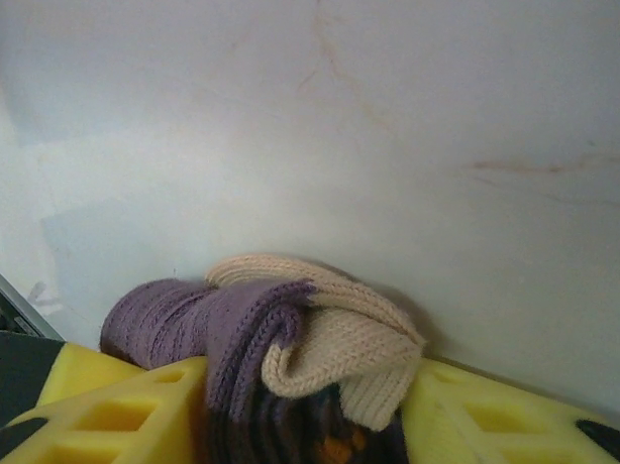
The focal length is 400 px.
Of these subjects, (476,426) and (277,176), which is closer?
(476,426)

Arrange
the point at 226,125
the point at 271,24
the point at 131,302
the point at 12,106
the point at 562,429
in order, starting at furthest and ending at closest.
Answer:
the point at 12,106 → the point at 131,302 → the point at 226,125 → the point at 271,24 → the point at 562,429

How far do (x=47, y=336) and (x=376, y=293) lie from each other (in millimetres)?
364

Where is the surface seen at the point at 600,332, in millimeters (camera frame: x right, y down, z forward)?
(50, 17, 68)

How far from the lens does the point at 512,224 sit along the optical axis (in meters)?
0.071

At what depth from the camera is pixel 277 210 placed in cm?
10.8

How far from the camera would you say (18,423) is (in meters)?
0.063

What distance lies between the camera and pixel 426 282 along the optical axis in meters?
0.087

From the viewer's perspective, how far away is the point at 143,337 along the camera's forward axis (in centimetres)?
11.7

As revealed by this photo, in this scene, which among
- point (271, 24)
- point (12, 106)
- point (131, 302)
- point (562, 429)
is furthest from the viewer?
point (12, 106)

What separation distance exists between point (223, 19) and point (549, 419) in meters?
0.107

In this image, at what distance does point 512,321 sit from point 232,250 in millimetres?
82

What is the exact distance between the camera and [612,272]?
64 mm

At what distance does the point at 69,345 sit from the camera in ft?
0.360

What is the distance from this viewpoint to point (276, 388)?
0.077 meters

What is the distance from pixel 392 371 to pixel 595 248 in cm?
4.3

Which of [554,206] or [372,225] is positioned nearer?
[554,206]

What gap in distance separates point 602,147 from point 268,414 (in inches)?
3.00

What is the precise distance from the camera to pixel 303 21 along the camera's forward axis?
0.083 m

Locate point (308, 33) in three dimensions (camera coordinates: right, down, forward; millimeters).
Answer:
(0, -42, 84)

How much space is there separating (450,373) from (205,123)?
0.091m

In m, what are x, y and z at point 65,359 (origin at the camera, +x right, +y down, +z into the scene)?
(-0.066, 0.035, 0.106)

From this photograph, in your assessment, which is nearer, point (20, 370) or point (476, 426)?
point (476, 426)
